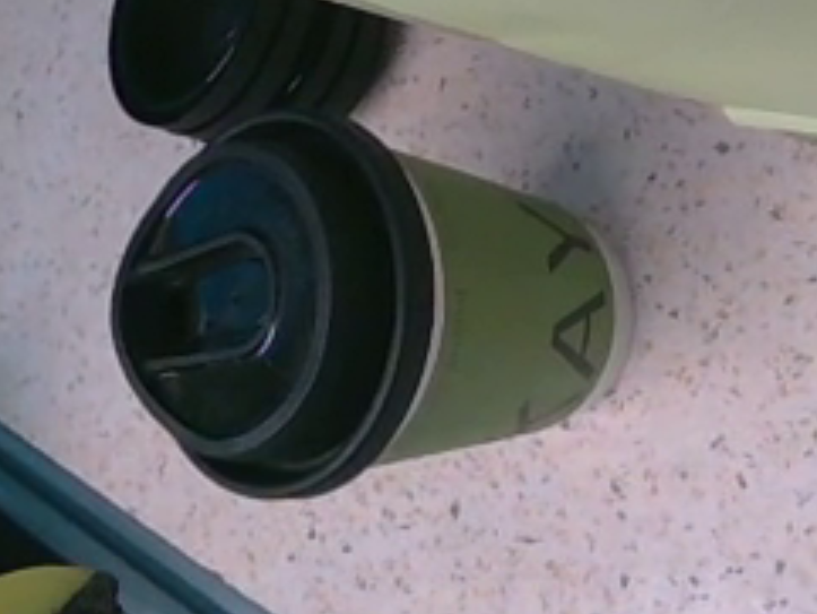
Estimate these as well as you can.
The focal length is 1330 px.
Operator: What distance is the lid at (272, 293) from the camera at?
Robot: roughly 28.7 cm
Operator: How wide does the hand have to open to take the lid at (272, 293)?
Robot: roughly 7.9 cm
